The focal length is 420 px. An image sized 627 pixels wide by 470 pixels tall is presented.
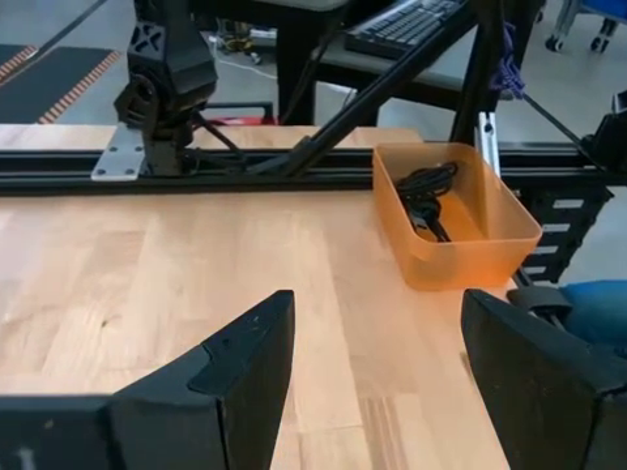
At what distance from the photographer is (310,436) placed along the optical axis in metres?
0.287

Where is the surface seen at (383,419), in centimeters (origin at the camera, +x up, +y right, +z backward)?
(-13.2, 5.0, -29.7)

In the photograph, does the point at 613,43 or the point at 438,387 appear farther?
the point at 613,43

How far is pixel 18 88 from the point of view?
8.772ft

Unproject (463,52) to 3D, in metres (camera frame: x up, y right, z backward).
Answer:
(0.297, 0.244, -0.676)

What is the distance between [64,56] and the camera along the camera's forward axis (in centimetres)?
315.3

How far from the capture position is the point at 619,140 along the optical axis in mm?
538

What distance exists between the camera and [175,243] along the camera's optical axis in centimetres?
43.9

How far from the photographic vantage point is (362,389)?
1.037 ft

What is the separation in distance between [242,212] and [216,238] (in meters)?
0.051

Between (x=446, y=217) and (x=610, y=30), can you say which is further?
(x=610, y=30)

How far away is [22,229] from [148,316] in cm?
19.4

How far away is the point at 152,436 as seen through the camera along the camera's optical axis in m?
0.043

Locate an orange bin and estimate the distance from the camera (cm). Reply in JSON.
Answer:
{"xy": [455, 213], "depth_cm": 50.2}

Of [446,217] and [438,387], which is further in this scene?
[446,217]

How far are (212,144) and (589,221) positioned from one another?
54.9 centimetres

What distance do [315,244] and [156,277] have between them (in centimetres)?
15.7

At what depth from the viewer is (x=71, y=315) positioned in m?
0.364
